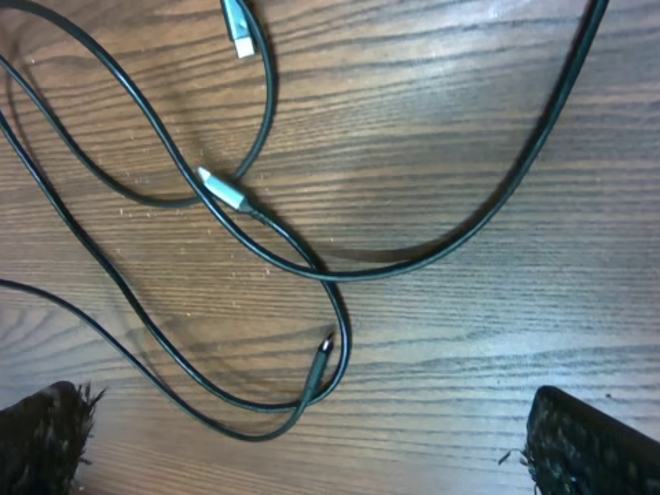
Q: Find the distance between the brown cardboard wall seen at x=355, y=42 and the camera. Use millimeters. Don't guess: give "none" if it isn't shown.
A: none
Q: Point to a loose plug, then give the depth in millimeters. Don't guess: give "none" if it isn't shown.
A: x=325, y=349, 235 millimetres
